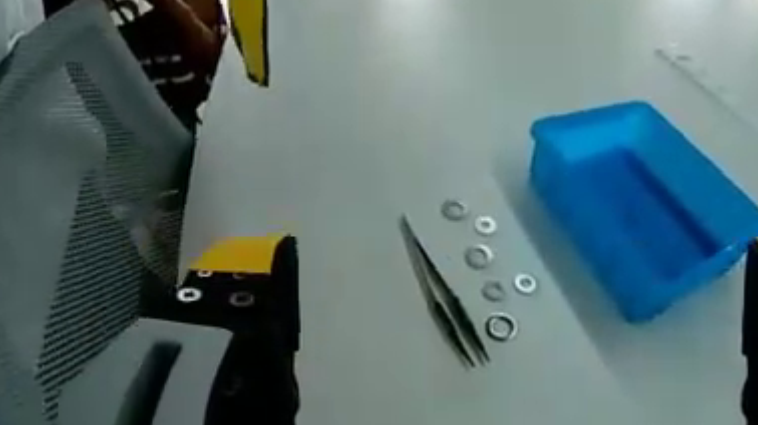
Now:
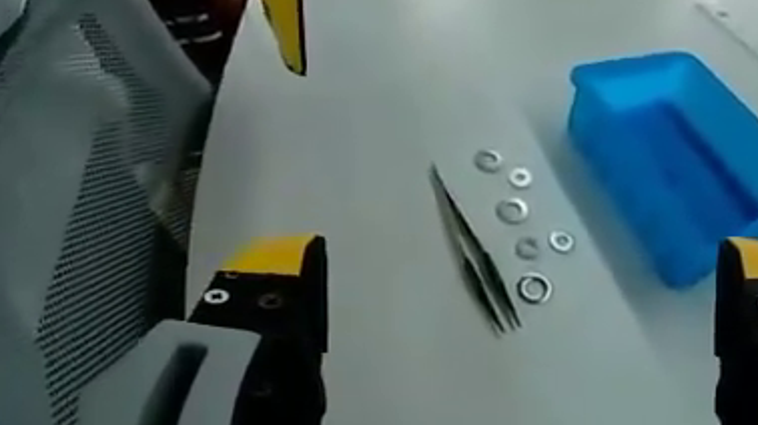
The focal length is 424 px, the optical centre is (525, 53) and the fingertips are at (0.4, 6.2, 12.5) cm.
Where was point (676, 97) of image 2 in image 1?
[634, 145]
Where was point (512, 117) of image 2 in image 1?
[477, 168]
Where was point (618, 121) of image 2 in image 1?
[576, 170]
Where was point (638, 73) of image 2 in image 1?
[595, 124]
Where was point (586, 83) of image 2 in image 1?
[545, 135]
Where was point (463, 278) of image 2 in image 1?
[434, 318]
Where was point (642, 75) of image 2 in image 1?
[599, 125]
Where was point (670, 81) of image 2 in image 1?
[627, 130]
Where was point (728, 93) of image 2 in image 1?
[683, 139]
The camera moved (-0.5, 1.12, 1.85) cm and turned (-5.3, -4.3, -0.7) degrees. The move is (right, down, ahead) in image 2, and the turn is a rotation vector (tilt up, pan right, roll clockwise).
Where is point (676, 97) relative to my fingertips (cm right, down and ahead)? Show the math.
Match in image 1: (634, 145)
Lens distortion: too large to triangulate
Estimated depth ≈ 35.0 cm
Right of the camera ≈ 13.1 cm
Down from the camera ≈ 3.8 cm
Offset = (right, down, depth) - fingertips = (13.1, 3.8, 35.0) - (0.4, 6.2, 12.5) = (12.7, -2.4, 22.5) cm
Would closing now pinch that exact spot? no
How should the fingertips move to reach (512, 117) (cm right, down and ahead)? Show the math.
Match in image 1: (477, 168)
Lens distortion: small
With the camera's turn undone = (477, 168) rotated by (5.3, 4.3, 0.7) degrees = (509, 126)
Parallax in y = 126 - 117 = 9 px, too small to triangulate
Estimated depth ≈ 32.3 cm
Right of the camera = (x - centre x) * depth / focal length = (512 - 525) * 32.3 / 424 = -1.0 cm
Down from the camera = (y - centre y) * depth / focal length = (117 - 53) * 32.3 / 424 = 4.9 cm
Offset = (right, down, depth) - fingertips = (-1.0, 4.9, 32.3) - (0.4, 6.2, 12.5) = (-1.4, -1.3, 19.8) cm
Would closing now pinch that exact spot? no
